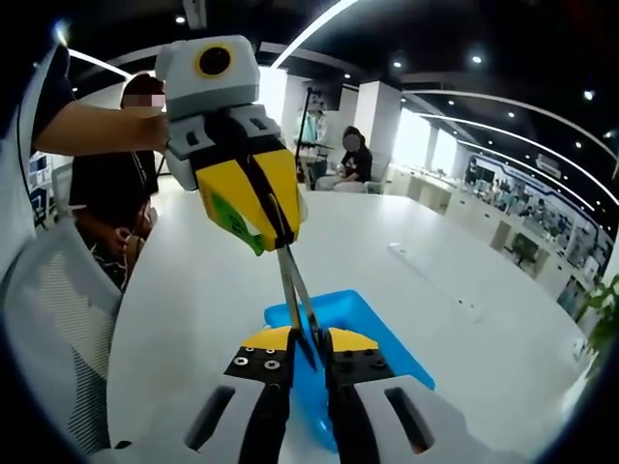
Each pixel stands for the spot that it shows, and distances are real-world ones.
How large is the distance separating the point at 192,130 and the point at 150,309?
0.844ft

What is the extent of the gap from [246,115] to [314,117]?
1.92m

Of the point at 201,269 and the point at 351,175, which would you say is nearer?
the point at 201,269

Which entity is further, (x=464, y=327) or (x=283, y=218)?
(x=464, y=327)

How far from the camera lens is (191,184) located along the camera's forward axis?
100mm

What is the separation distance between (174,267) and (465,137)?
6.74 meters

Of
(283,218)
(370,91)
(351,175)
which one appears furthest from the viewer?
(370,91)

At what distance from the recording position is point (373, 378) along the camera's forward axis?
61 mm

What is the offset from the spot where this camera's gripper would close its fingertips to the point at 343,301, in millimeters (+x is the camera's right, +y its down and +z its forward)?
(39, 22, 131)

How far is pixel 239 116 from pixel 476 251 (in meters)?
0.82

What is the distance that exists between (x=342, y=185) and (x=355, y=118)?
108.77 inches

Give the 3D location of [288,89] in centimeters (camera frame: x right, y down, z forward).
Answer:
(-46.5, -312.3, 349.3)

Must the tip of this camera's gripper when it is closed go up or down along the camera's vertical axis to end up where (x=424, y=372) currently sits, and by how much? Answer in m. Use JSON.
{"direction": "down", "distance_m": 0.076}

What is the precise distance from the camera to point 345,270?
388 mm

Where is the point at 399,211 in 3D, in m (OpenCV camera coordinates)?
(0.385, -0.112, 0.821)

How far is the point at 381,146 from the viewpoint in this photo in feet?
12.47

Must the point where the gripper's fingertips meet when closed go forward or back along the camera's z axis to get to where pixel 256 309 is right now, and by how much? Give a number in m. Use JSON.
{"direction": "forward", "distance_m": 0.144}

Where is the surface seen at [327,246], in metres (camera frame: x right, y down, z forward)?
(0.037, 0.020, 0.460)

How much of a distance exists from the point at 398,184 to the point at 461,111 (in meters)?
2.76

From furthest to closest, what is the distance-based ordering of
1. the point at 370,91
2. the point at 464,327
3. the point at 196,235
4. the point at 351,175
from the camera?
1. the point at 370,91
2. the point at 351,175
3. the point at 196,235
4. the point at 464,327

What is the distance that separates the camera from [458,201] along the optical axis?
2.09 metres

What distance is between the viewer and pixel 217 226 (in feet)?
1.52

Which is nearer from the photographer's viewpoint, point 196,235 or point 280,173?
point 280,173

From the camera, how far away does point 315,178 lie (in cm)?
250.0

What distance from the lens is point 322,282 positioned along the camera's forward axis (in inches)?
13.58

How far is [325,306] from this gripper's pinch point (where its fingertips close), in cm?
12.5

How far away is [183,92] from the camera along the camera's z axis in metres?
0.10
